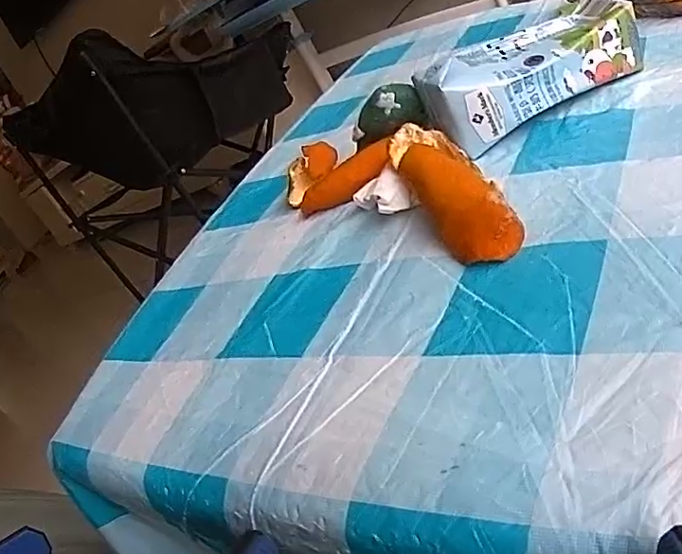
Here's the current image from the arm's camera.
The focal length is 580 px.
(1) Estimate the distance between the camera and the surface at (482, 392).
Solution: 16.3 centimeters
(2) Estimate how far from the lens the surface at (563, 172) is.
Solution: 23.7 centimeters
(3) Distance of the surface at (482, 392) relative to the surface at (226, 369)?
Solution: 12.3 centimeters
